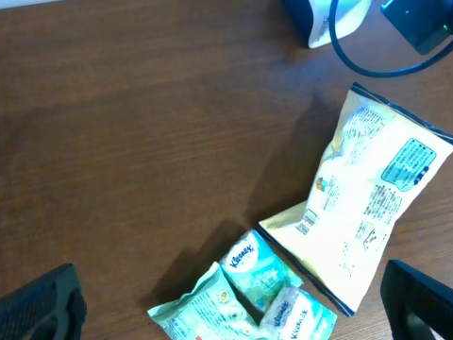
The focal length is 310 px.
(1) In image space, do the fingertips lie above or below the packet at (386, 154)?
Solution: Below
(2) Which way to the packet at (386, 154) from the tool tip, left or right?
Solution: Right
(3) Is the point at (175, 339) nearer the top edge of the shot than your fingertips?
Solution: No
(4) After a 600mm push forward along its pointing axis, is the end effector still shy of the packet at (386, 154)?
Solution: No
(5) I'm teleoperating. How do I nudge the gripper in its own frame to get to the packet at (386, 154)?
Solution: 168mm to the right, 58mm down, 238mm forward
